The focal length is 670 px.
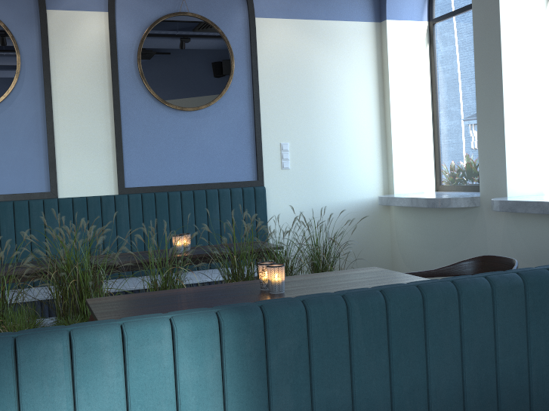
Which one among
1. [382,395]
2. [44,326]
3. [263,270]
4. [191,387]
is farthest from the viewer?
[44,326]

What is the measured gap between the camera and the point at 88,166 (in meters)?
5.55

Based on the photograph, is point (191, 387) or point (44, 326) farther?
point (44, 326)

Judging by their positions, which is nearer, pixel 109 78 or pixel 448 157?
pixel 109 78

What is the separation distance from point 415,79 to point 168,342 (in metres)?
5.49

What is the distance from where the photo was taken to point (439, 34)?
6437mm

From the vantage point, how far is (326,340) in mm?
1641

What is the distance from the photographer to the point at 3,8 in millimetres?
5286

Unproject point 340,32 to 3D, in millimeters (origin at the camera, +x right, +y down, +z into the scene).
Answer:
(633, -1654, 6335)

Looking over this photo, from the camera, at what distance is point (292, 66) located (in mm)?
6170

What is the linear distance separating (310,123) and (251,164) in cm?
70

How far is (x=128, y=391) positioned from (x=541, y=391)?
115 centimetres

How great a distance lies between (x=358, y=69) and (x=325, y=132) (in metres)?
0.71

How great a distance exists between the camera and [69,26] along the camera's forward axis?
547 centimetres

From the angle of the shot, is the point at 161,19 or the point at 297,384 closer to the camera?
the point at 297,384

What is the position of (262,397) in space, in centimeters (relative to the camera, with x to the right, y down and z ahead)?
(-3, 45, 159)

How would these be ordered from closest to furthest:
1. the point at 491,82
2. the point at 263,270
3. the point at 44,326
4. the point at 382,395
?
the point at 382,395
the point at 263,270
the point at 44,326
the point at 491,82

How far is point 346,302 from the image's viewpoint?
168cm

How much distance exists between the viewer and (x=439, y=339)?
5.77ft

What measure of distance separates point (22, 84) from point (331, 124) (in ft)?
8.99

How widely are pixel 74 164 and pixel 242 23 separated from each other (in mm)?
1941

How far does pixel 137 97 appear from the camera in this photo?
5676 mm

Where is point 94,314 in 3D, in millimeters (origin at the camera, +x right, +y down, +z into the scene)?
(-692, 421, 2594)
